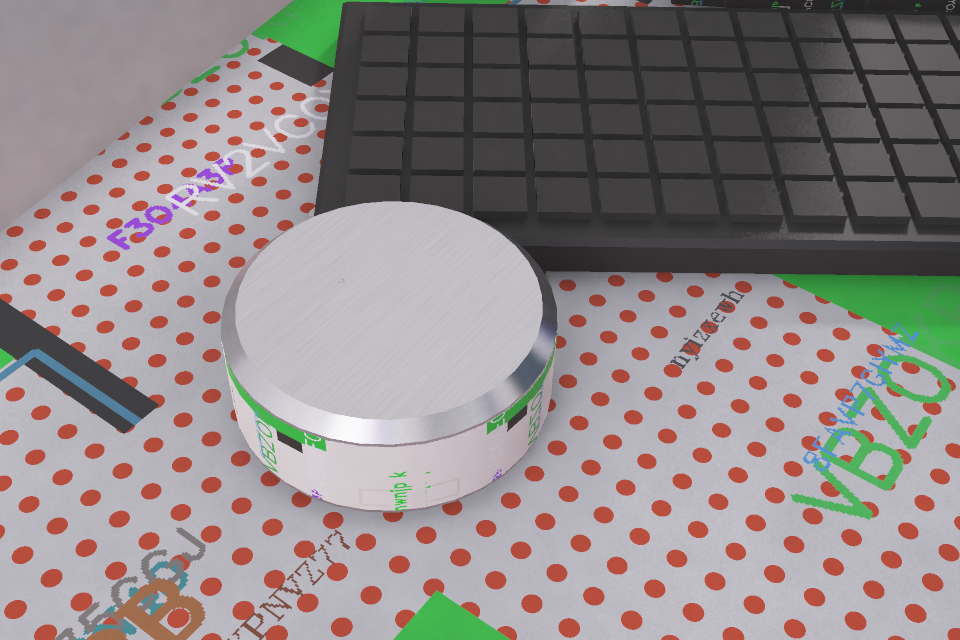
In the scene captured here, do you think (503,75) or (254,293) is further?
(503,75)

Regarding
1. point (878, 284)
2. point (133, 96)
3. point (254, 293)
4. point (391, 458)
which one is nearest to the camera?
point (391, 458)

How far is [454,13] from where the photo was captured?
1.409 ft

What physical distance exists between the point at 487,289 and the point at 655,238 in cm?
7.0

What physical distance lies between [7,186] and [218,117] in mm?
77

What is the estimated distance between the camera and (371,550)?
29.3 cm

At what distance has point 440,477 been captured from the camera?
0.950 feet

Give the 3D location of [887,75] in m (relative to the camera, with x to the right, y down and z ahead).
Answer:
(0.138, -0.083, 0.409)

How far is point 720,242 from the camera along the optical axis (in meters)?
0.354

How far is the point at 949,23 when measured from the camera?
1.419 ft

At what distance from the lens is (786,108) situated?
15.52 inches

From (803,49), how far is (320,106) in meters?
0.169

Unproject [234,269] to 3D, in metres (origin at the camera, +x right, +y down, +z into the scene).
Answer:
(-0.073, -0.015, 0.360)

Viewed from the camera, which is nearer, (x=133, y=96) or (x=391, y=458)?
(x=391, y=458)

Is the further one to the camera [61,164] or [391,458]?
[61,164]

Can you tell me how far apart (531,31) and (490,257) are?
0.138m

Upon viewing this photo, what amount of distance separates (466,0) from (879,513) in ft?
0.853

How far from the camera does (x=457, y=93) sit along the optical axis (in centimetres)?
39.6

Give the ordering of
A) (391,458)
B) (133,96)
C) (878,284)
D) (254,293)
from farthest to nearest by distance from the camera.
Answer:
(133,96), (878,284), (254,293), (391,458)

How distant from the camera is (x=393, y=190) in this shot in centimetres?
36.1

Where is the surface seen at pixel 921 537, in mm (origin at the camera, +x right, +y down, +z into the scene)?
(110, 54, 299)

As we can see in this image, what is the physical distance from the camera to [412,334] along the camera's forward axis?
0.969 ft

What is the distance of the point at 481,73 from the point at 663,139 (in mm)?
66
